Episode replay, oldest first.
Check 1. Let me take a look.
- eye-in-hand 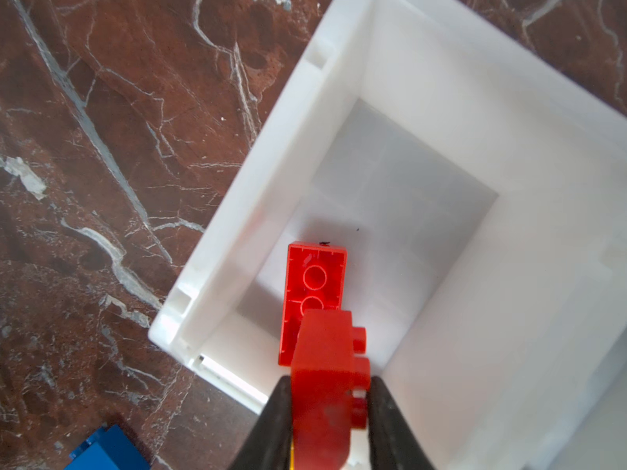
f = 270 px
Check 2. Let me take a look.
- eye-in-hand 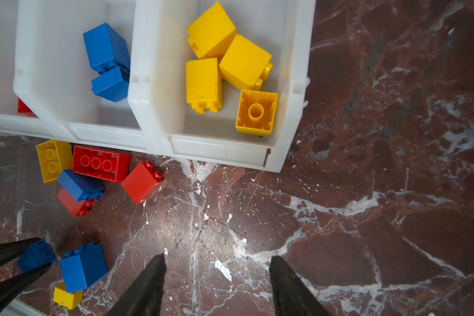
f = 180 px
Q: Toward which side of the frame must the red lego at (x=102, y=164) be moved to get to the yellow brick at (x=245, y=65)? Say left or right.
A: right
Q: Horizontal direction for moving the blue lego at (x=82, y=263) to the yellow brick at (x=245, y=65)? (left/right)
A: right
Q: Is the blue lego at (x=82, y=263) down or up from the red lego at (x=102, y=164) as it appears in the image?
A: down
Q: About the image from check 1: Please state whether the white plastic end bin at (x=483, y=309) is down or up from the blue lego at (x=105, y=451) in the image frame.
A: up
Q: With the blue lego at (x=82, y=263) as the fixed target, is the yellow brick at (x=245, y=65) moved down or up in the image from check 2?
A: down
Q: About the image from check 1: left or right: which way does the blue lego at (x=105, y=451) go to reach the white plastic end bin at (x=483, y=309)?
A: right
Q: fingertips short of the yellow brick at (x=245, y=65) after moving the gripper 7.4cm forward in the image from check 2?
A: Yes
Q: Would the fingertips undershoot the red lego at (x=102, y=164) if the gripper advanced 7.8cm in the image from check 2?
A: Yes
